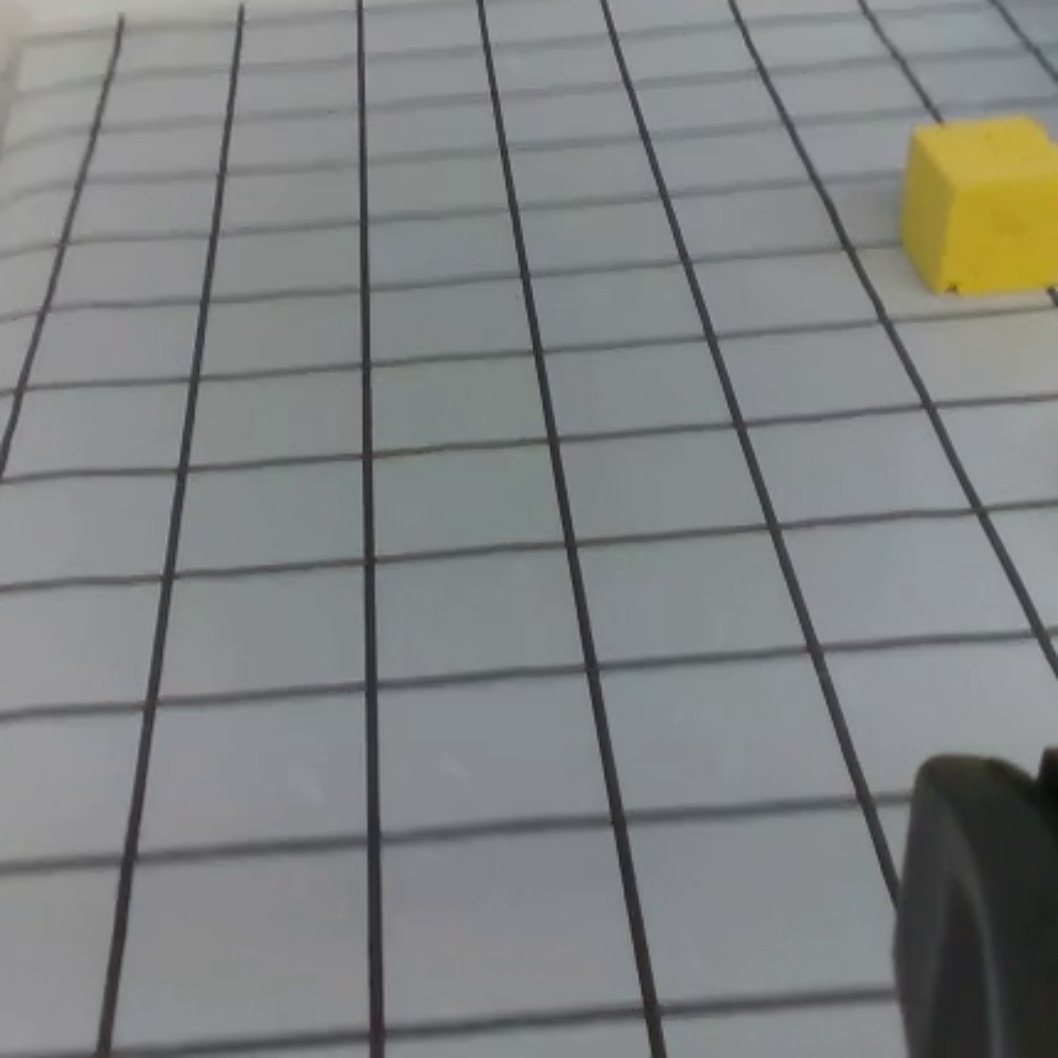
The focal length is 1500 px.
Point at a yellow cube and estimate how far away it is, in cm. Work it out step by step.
Pixel: (990, 203)
Opposite edges: (990, 119), (990, 292)
Size in the image = 292 - 119 = 173 px
True size ~ 5.3 cm
Depth = focal length * true size / size in the image = 1500 * 5.3 / 173 = 46.0 cm
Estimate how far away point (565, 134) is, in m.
0.572
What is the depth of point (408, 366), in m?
0.459
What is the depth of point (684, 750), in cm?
33.5
